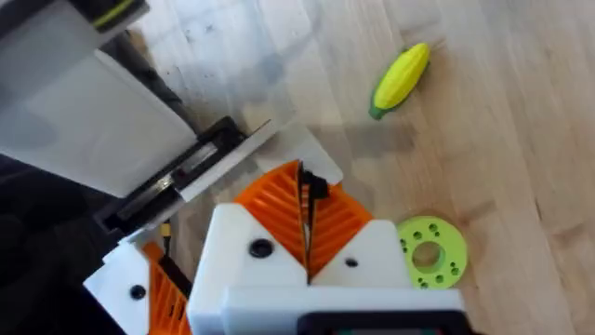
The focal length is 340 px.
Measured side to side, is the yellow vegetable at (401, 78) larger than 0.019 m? Yes.
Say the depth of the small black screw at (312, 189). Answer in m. Approx. 0.181 m.
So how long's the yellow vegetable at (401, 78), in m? Approx. 0.094 m.
